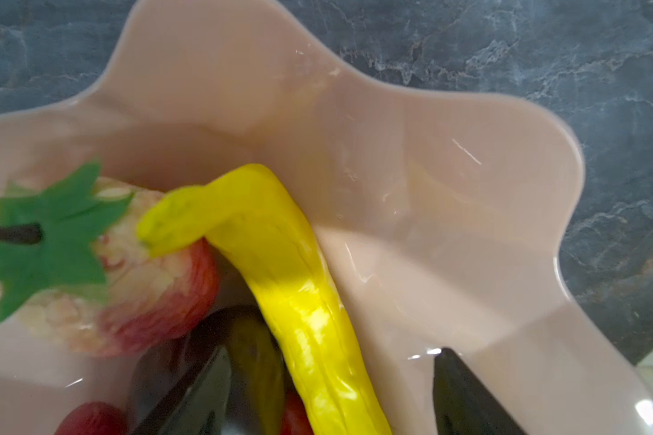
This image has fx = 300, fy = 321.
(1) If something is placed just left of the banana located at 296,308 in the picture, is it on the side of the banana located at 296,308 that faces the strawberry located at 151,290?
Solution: Yes.
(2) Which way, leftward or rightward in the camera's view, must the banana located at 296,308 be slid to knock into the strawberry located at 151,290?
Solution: Leftward.
